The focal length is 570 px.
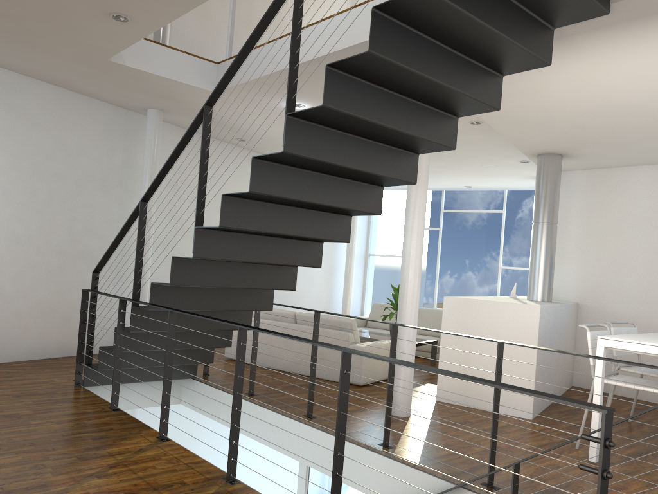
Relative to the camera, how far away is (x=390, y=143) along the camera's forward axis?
115 inches

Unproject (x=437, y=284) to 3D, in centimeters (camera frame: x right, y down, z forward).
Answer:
(177, 37, 930)

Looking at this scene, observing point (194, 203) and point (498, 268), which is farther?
point (498, 268)

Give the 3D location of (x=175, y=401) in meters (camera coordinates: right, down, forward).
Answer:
(-1.32, 1.19, 4.90)

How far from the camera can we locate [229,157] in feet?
22.7

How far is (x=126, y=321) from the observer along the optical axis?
5.78 metres

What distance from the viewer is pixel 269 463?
7.85m

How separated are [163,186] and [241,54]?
11.5 ft

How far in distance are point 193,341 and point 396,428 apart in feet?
5.23

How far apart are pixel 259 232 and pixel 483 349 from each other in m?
2.23

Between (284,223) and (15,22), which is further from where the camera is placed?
(15,22)

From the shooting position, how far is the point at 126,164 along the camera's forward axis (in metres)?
5.67

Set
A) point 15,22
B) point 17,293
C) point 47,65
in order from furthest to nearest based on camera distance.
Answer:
point 17,293
point 47,65
point 15,22

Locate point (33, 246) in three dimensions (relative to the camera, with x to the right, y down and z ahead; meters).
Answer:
(-2.55, -0.14, 4.91)

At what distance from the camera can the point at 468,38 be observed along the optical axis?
2362mm

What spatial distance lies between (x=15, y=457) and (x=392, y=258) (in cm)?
760

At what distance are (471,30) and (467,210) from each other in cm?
699

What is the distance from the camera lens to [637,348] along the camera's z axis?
10.2 feet

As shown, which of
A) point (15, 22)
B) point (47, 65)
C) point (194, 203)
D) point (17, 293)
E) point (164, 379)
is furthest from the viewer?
point (194, 203)

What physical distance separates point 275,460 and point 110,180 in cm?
454

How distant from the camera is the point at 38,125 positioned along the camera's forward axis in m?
4.88

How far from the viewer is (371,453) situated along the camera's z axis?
324cm

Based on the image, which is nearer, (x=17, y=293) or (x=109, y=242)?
(x=17, y=293)
